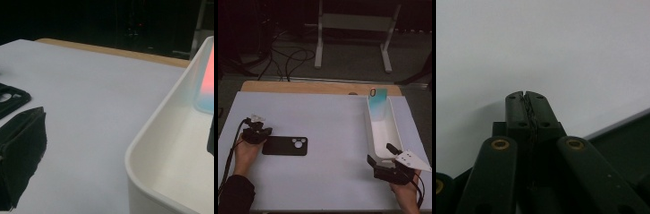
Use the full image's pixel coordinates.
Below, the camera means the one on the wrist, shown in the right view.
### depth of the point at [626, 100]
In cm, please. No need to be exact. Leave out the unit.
13

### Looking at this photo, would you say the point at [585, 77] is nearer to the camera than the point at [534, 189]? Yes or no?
No

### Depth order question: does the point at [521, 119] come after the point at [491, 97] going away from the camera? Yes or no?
No

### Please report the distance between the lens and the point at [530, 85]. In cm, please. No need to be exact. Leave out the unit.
12

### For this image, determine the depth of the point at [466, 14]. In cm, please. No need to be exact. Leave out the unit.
13

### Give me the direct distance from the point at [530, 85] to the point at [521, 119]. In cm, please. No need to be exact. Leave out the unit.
4

